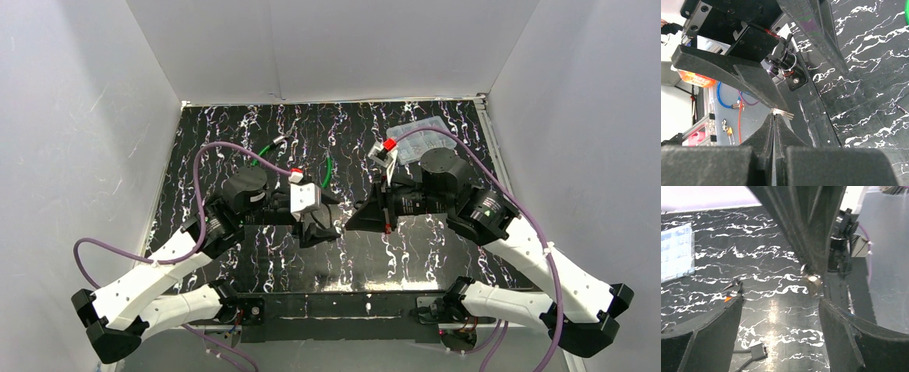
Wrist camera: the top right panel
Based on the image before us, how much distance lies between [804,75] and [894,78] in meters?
0.240

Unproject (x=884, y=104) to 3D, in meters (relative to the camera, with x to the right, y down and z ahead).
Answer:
(0.227, 0.027, 0.393)

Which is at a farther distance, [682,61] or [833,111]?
[833,111]

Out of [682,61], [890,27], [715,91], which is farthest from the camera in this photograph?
[715,91]

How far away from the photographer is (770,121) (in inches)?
4.68

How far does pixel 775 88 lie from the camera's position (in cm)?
19.6

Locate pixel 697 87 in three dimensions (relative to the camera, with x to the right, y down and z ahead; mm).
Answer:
(-1412, -90, 2625)

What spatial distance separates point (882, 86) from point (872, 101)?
4.1cm

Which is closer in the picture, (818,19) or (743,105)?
(818,19)

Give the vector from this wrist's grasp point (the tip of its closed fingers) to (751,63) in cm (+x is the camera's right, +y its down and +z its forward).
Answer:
(-2.4, -5.4, 4.5)

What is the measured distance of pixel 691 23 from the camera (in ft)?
0.442

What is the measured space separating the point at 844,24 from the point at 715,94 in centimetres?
65.3

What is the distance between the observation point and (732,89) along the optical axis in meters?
0.748

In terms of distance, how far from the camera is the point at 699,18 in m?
0.135

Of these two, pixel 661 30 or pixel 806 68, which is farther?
pixel 661 30

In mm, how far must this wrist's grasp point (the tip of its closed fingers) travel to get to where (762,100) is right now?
22

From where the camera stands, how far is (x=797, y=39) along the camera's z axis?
1.983 ft

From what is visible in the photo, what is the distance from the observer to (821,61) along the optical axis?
0.523m

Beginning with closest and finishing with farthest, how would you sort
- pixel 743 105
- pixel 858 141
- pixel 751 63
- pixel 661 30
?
pixel 751 63 < pixel 858 141 < pixel 743 105 < pixel 661 30

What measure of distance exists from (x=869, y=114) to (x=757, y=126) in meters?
0.368

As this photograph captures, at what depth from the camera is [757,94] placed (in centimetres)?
16.4

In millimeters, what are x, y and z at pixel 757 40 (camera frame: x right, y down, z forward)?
(-29, -55, 176)

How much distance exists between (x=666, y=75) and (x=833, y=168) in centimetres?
274.1

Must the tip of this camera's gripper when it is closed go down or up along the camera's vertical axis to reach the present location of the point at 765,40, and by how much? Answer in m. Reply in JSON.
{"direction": "up", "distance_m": 0.076}

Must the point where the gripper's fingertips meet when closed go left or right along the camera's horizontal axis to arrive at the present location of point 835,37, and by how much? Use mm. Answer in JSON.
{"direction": "right", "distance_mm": 61}

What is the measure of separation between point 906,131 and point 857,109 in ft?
0.346

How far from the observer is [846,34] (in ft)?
1.630
